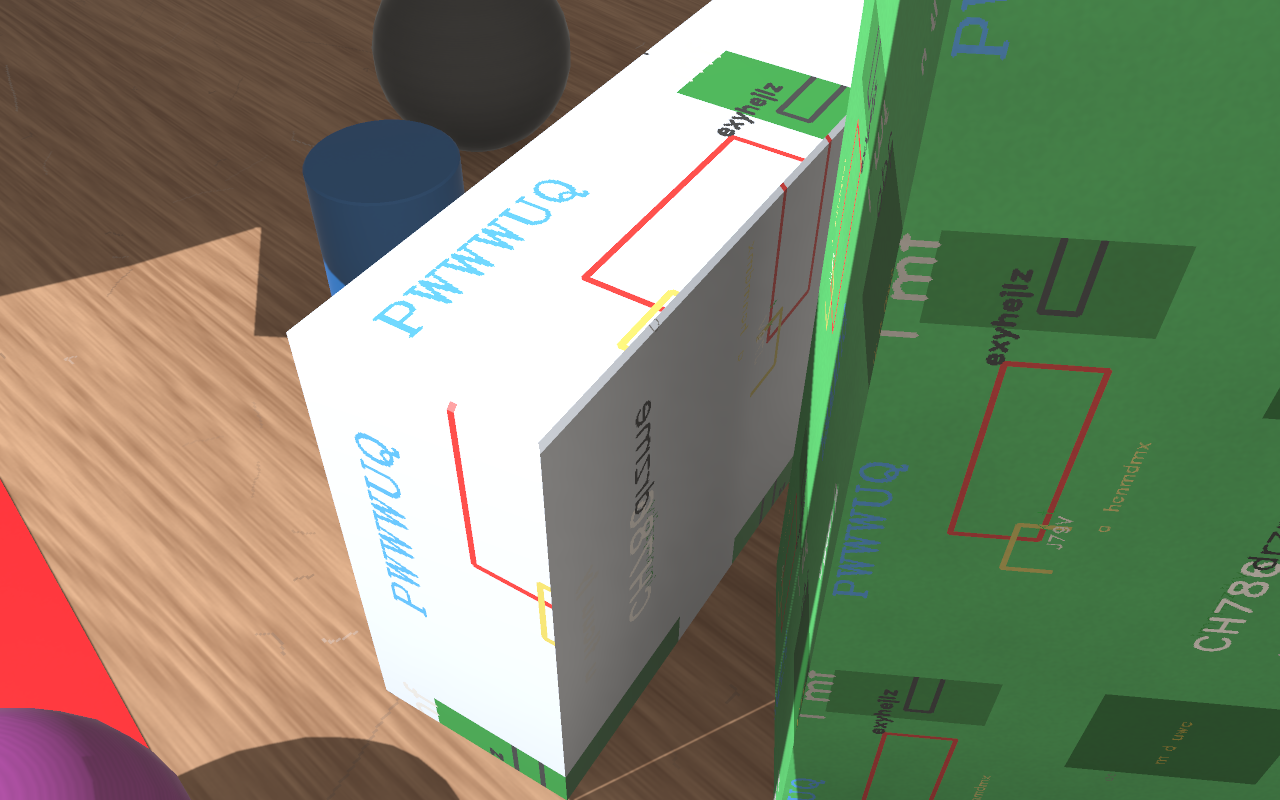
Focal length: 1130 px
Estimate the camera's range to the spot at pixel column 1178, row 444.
roughly 11.6 cm
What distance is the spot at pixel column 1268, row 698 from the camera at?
roughly 14.7 cm
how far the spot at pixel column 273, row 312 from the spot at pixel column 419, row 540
roughly 14.4 cm
